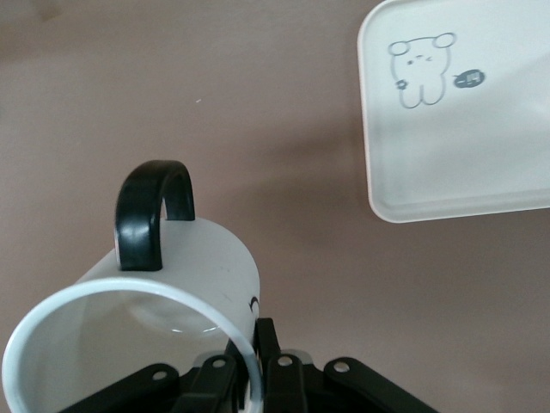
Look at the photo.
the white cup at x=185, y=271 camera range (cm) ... 12.5
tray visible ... Yes.
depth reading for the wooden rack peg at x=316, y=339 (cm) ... Not visible.
